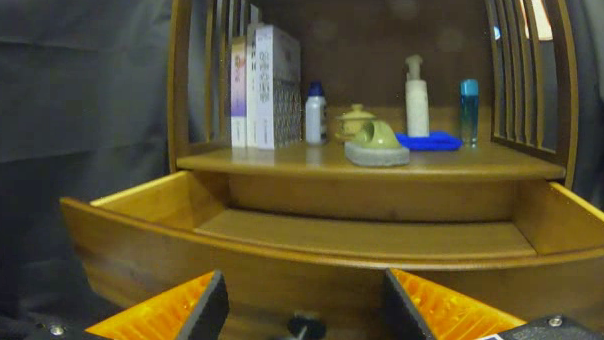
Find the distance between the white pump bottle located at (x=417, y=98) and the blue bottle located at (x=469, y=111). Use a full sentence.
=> In the real scene, the white pump bottle located at (x=417, y=98) and the blue bottle located at (x=469, y=111) are separated by 10.6 centimetres, point to point.
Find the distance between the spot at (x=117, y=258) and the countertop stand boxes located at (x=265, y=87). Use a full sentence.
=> In the real scene, the spot at (x=117, y=258) and the countertop stand boxes located at (x=265, y=87) are separated by 41.5 centimetres, point to point.
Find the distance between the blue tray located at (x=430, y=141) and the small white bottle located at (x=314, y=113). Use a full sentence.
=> In the real scene, the blue tray located at (x=430, y=141) and the small white bottle located at (x=314, y=113) are separated by 22.2 centimetres, point to point.
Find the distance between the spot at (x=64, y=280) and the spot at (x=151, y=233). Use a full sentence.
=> In the real scene, the spot at (x=64, y=280) and the spot at (x=151, y=233) are separated by 92.7 centimetres, point to point.
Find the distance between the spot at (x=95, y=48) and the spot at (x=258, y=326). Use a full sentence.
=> In the real scene, the spot at (x=95, y=48) and the spot at (x=258, y=326) are separated by 105.7 centimetres, point to point.
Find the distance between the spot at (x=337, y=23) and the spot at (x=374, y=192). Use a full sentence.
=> In the real scene, the spot at (x=337, y=23) and the spot at (x=374, y=192) are separated by 46.8 centimetres, point to point.
